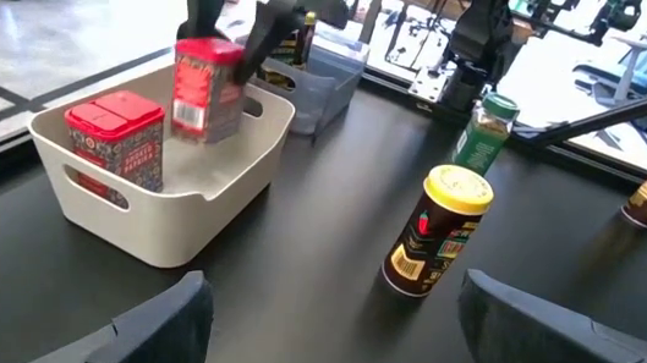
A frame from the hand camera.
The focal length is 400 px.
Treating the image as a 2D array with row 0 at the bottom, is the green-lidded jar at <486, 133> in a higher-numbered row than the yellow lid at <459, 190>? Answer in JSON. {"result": "yes"}
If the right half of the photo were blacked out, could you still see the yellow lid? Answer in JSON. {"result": "no"}
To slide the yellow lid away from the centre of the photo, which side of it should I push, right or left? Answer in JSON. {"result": "left"}
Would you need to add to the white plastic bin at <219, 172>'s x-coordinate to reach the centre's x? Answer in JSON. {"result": "yes"}
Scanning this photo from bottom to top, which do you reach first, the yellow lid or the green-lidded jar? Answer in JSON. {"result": "the yellow lid"}
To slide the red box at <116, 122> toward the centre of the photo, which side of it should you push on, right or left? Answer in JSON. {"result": "left"}
